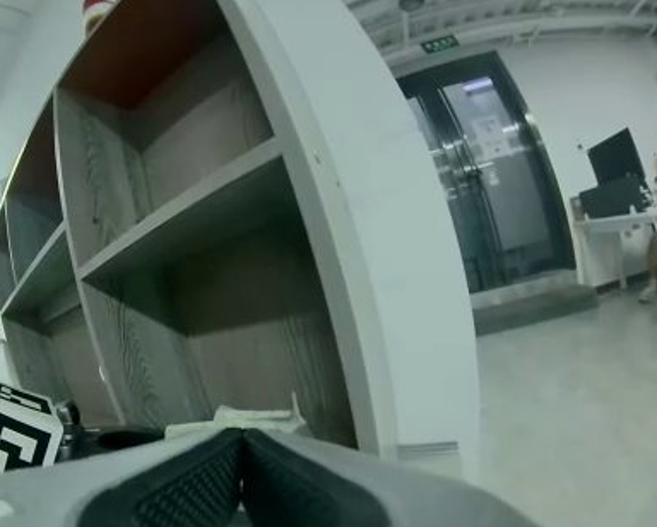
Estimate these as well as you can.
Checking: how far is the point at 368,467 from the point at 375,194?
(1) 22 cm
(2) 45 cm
1
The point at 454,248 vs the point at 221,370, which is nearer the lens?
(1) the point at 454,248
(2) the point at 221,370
1
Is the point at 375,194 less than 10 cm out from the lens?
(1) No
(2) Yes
1
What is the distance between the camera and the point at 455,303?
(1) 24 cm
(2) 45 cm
1
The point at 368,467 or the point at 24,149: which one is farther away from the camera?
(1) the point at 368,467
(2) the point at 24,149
2
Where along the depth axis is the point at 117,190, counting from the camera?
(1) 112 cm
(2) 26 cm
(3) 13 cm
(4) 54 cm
2
